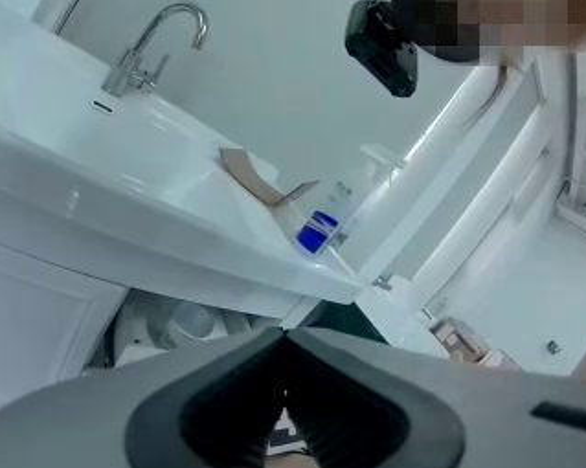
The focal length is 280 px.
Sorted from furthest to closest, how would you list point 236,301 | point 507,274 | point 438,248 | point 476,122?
1. point 507,274
2. point 438,248
3. point 476,122
4. point 236,301

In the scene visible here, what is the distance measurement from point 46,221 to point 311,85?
957 mm

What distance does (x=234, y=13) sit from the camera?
0.68 m

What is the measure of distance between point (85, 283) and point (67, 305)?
2.16 inches

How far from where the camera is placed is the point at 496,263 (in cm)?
272.6

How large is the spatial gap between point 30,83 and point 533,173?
12.247 feet

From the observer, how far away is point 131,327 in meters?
0.39

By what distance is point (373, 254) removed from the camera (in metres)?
1.50

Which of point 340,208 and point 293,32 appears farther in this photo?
point 293,32

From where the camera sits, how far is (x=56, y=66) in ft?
1.30

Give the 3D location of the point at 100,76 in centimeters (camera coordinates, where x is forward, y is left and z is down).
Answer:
(48.0, 43.6, -34.6)

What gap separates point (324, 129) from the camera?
109.6cm

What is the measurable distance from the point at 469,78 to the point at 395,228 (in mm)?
991

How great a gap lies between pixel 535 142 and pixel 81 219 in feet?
9.67

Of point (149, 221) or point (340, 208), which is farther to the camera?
point (340, 208)

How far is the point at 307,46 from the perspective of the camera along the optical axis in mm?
846

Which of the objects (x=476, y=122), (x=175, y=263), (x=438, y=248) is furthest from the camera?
(x=438, y=248)

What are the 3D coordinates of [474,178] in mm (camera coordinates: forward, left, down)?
(1918, -1415, -394)

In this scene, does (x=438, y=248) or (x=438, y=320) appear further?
(x=438, y=320)

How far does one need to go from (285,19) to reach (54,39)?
689 mm

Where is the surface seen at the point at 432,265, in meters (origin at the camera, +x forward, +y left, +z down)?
(2.271, -1.195, 0.287)

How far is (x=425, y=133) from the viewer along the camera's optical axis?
1.40 metres

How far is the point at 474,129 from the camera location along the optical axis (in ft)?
4.26
